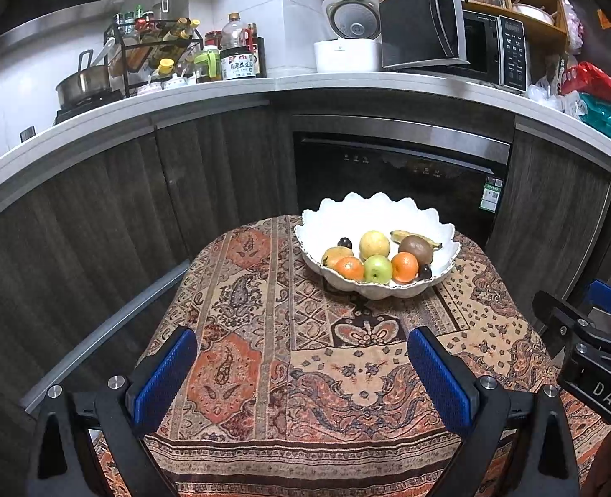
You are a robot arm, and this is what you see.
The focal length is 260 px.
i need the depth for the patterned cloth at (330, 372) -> 280mm.
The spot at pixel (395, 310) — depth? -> 358mm.
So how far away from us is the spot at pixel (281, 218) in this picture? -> 610mm.
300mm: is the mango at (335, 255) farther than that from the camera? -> Yes.
